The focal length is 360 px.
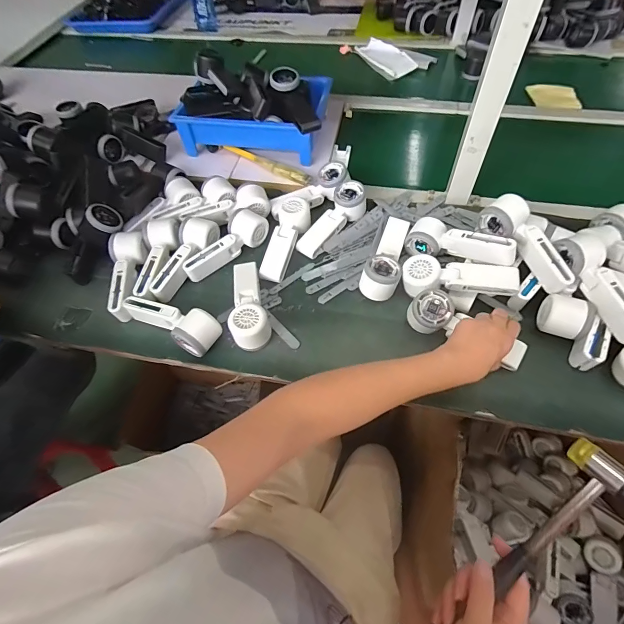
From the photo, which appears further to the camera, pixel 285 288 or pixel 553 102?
pixel 553 102

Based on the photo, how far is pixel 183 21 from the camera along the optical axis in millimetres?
1275

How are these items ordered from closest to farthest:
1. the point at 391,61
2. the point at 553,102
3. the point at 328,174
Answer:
the point at 328,174
the point at 553,102
the point at 391,61

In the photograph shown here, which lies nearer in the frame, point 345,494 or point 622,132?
point 345,494

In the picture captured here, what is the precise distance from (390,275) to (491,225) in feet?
0.601

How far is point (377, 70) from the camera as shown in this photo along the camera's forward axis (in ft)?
3.353

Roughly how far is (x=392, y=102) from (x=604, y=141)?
1.889 meters

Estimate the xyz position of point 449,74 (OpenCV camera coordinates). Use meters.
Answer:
(0.428, -0.739, 1.127)

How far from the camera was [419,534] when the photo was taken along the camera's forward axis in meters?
0.659

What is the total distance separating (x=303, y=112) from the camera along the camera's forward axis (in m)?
0.692

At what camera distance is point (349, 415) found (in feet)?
1.319

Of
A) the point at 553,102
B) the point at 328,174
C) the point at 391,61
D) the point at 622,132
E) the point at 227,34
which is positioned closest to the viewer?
the point at 328,174

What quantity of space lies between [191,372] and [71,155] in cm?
75.8

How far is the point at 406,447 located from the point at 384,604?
0.335 m

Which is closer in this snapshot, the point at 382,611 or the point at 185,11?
the point at 382,611

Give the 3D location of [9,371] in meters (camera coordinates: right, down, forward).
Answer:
(-0.672, 0.133, 0.803)

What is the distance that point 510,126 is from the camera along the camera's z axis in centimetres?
215.9

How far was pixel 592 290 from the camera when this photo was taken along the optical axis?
521 mm

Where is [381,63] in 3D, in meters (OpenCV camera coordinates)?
(0.199, -0.708, 1.029)

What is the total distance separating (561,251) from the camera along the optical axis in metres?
0.528

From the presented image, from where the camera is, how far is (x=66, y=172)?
0.700 meters

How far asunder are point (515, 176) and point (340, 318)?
2359 mm

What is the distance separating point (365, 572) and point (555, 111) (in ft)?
3.543
